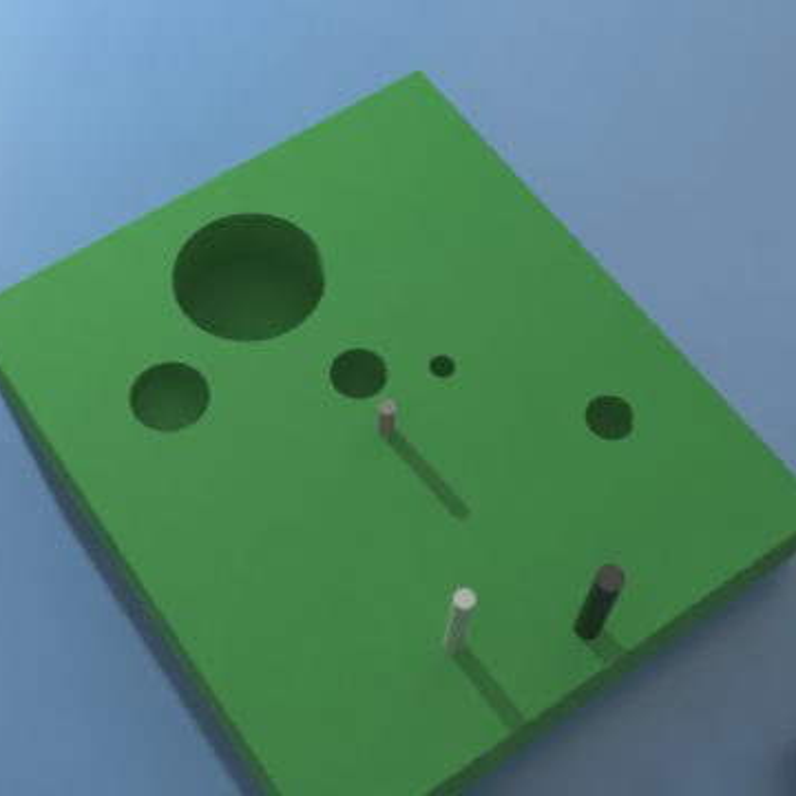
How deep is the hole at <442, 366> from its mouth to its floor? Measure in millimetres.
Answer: 7 millimetres
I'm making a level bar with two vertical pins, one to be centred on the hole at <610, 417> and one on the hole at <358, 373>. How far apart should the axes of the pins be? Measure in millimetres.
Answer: 82 millimetres
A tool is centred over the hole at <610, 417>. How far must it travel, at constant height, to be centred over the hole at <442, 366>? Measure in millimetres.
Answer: 57 millimetres
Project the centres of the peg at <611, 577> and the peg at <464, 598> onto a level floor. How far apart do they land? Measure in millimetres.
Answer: 40 millimetres
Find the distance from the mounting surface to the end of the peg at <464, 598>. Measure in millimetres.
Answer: 38 millimetres
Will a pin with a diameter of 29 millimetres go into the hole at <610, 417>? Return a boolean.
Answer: false
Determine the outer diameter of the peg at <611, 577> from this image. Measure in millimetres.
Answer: 8 millimetres
